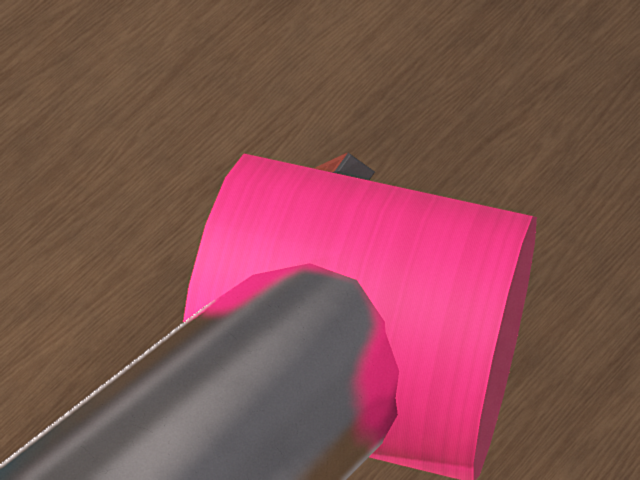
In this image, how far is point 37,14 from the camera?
8.416 feet

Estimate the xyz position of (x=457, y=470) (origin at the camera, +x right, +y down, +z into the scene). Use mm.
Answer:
(53, 88, 708)

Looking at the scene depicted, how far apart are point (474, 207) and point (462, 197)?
164.7cm

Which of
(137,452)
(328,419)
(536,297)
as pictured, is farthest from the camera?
(536,297)

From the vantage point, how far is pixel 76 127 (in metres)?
2.435

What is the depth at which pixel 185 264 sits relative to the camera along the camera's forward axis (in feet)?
7.524

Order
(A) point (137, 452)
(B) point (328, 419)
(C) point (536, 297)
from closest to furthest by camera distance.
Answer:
(A) point (137, 452) → (B) point (328, 419) → (C) point (536, 297)

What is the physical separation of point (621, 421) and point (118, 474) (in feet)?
5.328

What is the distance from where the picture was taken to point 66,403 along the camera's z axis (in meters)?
2.168

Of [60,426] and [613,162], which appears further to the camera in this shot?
[613,162]

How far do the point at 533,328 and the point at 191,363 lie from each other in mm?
1626

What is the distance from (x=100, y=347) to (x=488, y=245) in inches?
61.65

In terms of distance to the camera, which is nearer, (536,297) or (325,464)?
(325,464)

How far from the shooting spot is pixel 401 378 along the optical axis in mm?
683

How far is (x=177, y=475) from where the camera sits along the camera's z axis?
1.941ft

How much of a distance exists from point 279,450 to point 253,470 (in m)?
0.015

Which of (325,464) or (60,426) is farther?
(325,464)

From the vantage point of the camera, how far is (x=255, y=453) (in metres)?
0.616

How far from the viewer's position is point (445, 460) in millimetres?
701

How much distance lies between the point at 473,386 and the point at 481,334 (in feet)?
0.064

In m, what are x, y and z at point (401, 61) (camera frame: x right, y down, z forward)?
(0.110, -0.242, 2.503)

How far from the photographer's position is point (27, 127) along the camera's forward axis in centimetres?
243.6

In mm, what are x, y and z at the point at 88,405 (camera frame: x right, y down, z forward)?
(-77, 55, 616)
